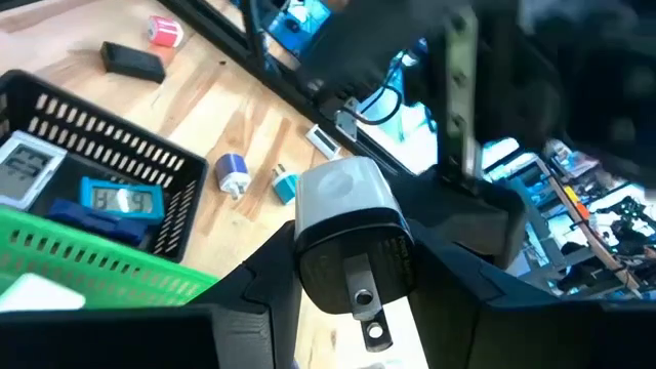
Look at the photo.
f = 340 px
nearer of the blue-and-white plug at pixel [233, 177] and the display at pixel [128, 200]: the display
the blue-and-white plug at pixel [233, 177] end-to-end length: 5.0 cm
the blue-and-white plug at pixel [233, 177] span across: 3.3 cm
